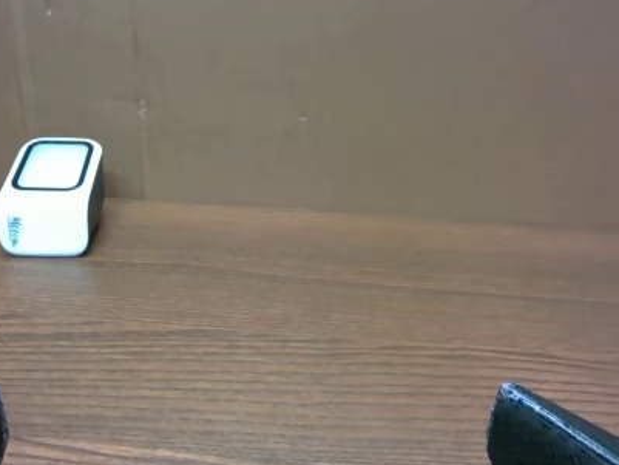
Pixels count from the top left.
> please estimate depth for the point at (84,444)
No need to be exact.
That's 29 cm.
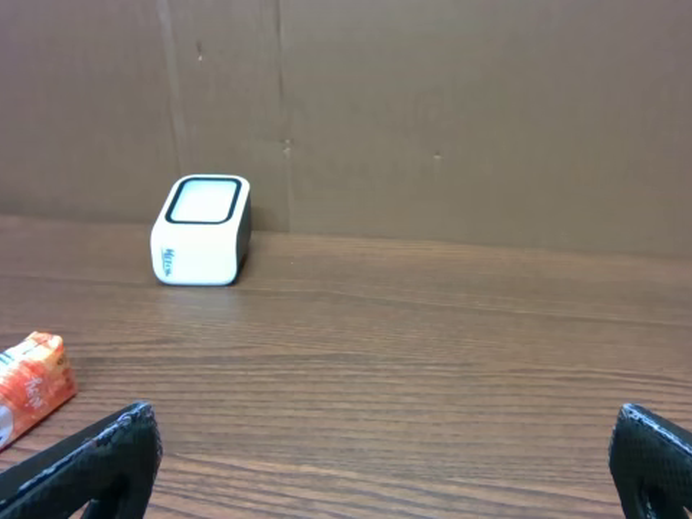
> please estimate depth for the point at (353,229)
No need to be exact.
That's 65 cm.
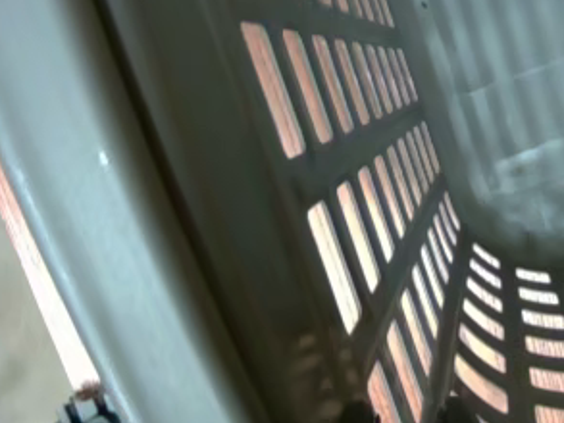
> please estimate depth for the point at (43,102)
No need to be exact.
That's 8 cm.
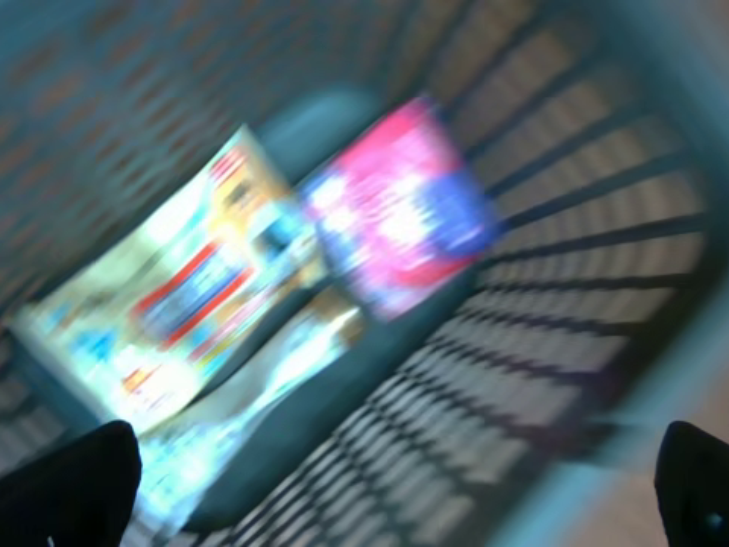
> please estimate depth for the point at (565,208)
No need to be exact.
That's 34 cm.
